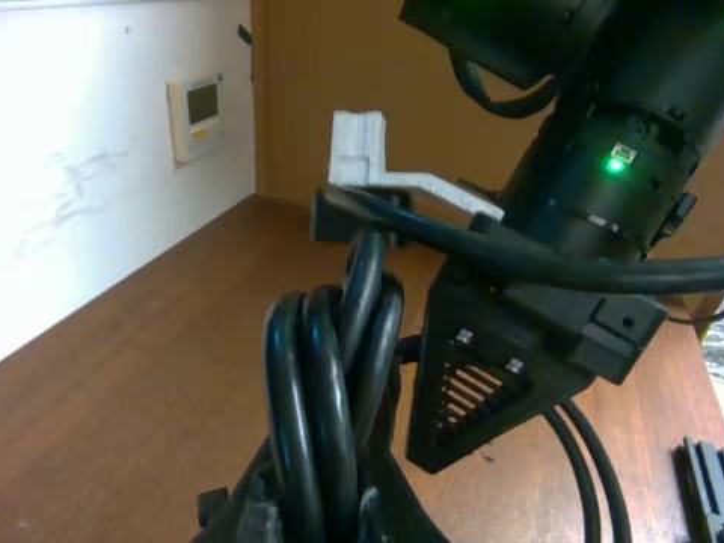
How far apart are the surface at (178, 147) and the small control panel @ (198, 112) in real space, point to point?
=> I get 6.8 cm.
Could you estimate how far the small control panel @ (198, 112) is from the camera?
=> Approximately 77.1 cm.
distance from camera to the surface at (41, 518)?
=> Approximately 40.6 cm.
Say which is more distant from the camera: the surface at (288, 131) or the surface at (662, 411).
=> The surface at (288, 131) lies farther out.
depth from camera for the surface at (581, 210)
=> 17.5 cm.
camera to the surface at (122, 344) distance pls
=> Its depth is about 60.0 cm.
